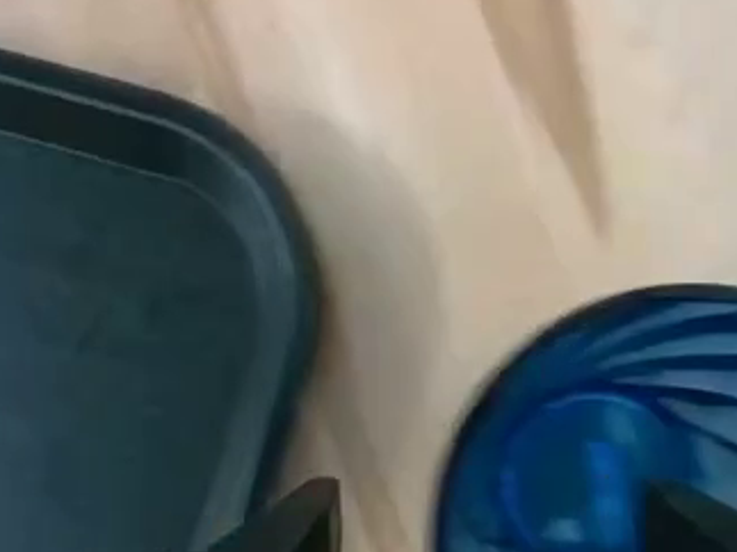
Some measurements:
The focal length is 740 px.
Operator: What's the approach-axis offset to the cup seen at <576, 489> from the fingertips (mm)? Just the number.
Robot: 112
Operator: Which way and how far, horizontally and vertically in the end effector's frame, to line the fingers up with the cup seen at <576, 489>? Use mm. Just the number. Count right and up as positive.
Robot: +35, -55
